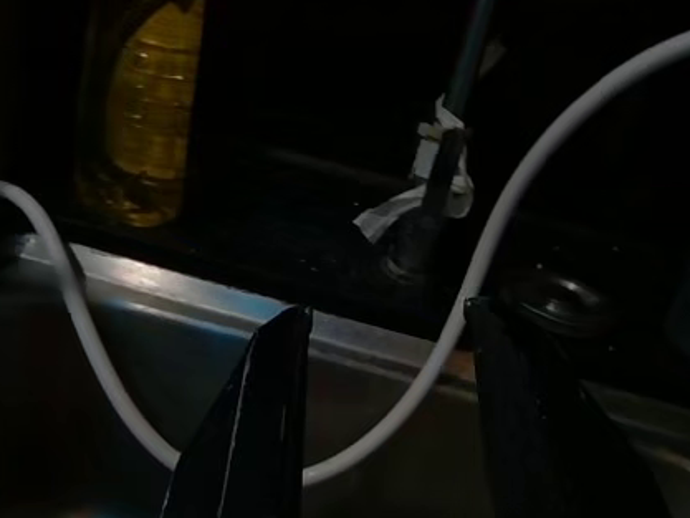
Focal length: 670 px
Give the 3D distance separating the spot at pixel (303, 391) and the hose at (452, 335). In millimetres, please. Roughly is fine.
321

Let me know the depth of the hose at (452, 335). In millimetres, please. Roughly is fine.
401

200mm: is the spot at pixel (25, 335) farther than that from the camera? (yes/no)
yes

